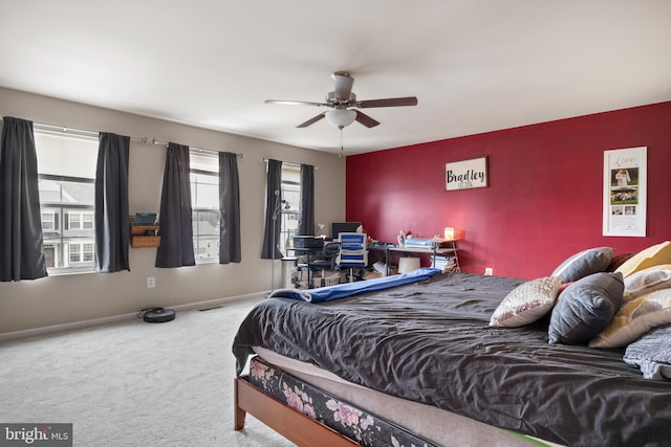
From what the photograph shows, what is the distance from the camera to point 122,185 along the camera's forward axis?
165 inches

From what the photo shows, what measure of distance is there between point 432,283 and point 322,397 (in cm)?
151

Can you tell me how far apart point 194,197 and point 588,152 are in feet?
16.1

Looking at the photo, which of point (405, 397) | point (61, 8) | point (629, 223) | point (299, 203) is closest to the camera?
point (405, 397)

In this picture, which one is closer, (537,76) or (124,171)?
(537,76)

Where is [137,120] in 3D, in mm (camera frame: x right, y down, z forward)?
(-2328, -1210, 4402)

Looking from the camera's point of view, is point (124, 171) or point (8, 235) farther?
point (124, 171)

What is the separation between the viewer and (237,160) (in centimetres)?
532

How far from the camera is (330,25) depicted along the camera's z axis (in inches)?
96.1

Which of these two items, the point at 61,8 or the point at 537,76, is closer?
the point at 61,8

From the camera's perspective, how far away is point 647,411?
945 millimetres

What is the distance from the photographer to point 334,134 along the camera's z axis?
5.22 metres

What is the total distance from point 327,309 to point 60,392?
78.0 inches

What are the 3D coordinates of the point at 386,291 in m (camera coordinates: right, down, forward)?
(0.35, 0.47, 2.55)

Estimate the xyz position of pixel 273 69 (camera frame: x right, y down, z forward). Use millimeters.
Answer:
(-522, -1290, 3129)

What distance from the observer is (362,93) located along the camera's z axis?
145 inches

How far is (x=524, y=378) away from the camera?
1.14 m

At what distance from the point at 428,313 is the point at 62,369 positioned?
111 inches

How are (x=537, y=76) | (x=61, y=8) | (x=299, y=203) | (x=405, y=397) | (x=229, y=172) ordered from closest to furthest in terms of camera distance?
(x=405, y=397), (x=61, y=8), (x=537, y=76), (x=229, y=172), (x=299, y=203)

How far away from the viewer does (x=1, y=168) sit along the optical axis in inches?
137

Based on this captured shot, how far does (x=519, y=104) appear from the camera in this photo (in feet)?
13.0

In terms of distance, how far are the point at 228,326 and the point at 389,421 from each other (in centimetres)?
298

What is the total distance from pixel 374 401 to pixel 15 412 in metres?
2.19
